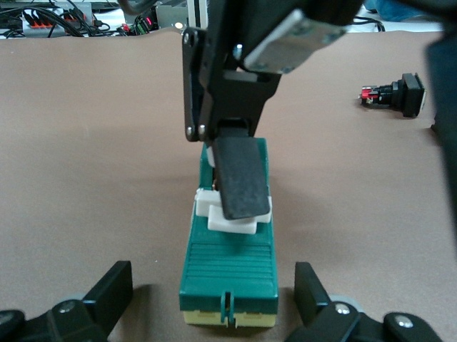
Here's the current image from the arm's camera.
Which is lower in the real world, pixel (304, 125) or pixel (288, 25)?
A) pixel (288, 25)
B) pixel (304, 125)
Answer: B
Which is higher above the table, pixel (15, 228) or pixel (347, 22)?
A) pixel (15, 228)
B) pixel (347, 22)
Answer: B
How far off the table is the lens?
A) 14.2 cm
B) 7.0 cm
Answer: A
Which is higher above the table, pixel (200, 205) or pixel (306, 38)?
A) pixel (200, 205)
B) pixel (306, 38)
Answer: B
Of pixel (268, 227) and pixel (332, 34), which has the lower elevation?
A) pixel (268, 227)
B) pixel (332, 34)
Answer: A
